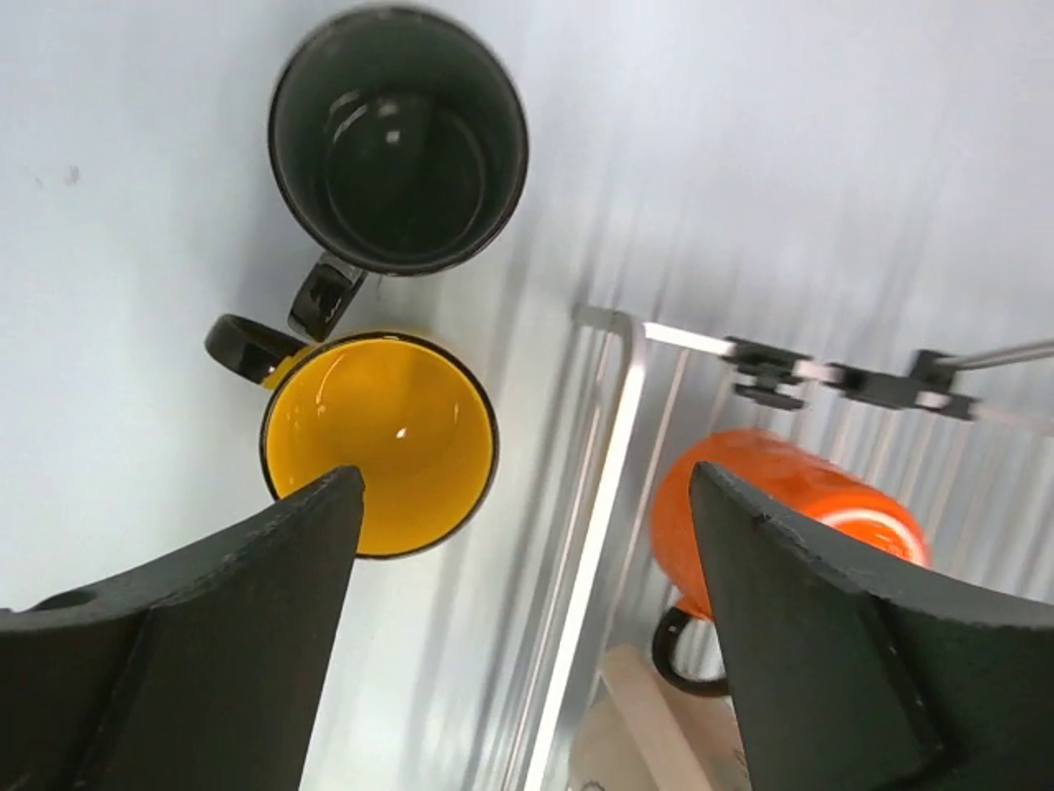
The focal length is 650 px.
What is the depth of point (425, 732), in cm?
35.4
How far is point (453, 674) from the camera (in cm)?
35.1
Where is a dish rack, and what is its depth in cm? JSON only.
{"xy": [964, 460], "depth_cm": 38.6}
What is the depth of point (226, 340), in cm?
23.6
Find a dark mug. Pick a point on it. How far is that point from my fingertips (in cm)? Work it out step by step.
Where the fingertips would meet: pixel (524, 477), depth: about 14.9 cm
Dark mug: pixel (397, 131), depth: about 29.3 cm
Forward = object depth - fingertip depth = 29.3 - 14.9 = 14.4 cm
Right of the fingertips: about -6.0 cm
Down from the fingertips: about -14.1 cm
Straight-line distance = sqrt(forward^2 + right^2 + down^2) = sqrt(14.4^2 + (-6.0)^2 + (-14.1)^2) = 21.0 cm
